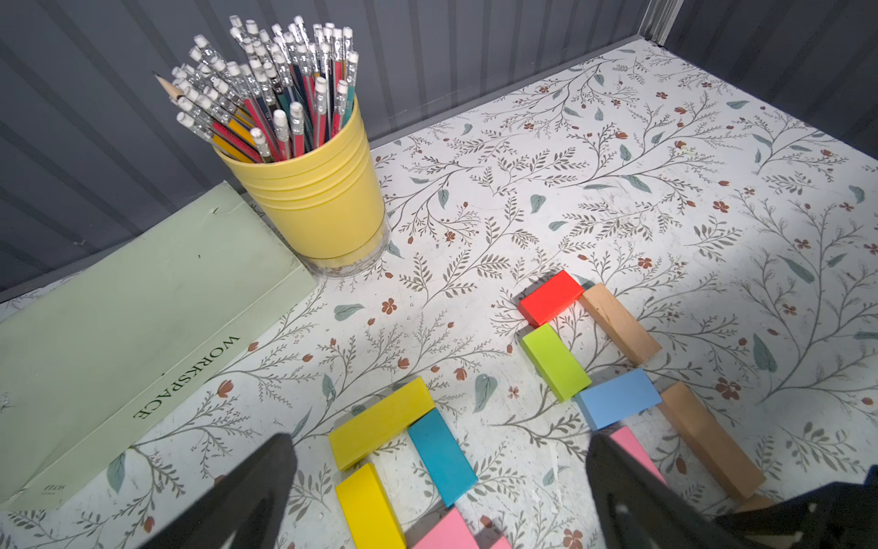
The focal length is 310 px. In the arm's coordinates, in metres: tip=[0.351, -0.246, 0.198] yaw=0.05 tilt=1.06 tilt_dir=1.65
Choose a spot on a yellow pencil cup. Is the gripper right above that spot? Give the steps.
Yellow pencil cup: pixel (318, 193)
Where the gripper would land: (451, 475)
Error right in the image: about -0.098 m
Error up in the image: about 0.174 m
Image right, in the arm's axes = (cos(yaw), sin(yaw)) = (cos(0.05), sin(0.05)) = (0.999, 0.050)
Image up, in the arm's axes = (-sin(yaw), cos(yaw)) = (-0.050, 0.999)
Move = error right * image right + error up * image up = -0.098 * (0.999, 0.050) + 0.174 * (-0.050, 0.999) = (-0.107, 0.169) m
Goal = tip + move = (0.351, -0.246) + (-0.107, 0.169) = (0.244, -0.077) m
Distance to move = sqrt((-0.107)^2 + 0.169^2) = 0.200 m
Lined up (within 0.02 m)? 0.200 >= 0.02, so no
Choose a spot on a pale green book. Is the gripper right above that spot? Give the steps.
Pale green book: pixel (117, 344)
Where the gripper would land: (451, 475)
Error right in the image: about -0.306 m
Error up in the image: about 0.096 m
Image right, in the arm's axes = (cos(yaw), sin(yaw)) = (cos(0.05), sin(0.05)) = (0.999, 0.050)
Image up, in the arm's axes = (-sin(yaw), cos(yaw)) = (-0.050, 0.999)
Move = error right * image right + error up * image up = -0.306 * (0.999, 0.050) + 0.096 * (-0.050, 0.999) = (-0.310, 0.081) m
Goal = tip + move = (0.351, -0.246) + (-0.310, 0.081) = (0.041, -0.165) m
Distance to move = sqrt((-0.310)^2 + 0.081^2) = 0.320 m
Lined up (within 0.02 m)? 0.320 >= 0.02, so no
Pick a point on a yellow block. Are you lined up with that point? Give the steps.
Yellow block: pixel (388, 418)
Where the gripper would land: (451, 475)
Error right in the image: about -0.051 m
Error up in the image: about 0.039 m
Image right, in the arm's axes = (cos(yaw), sin(yaw)) = (cos(0.05), sin(0.05)) = (0.999, 0.050)
Image up, in the arm's axes = (-sin(yaw), cos(yaw)) = (-0.050, 0.999)
Move = error right * image right + error up * image up = -0.051 * (0.999, 0.050) + 0.039 * (-0.050, 0.999) = (-0.053, 0.036) m
Goal = tip + move = (0.351, -0.246) + (-0.053, 0.036) = (0.298, -0.210) m
Distance to move = sqrt((-0.053)^2 + 0.036^2) = 0.064 m
Lined up (within 0.02 m)? 0.064 >= 0.02, so no
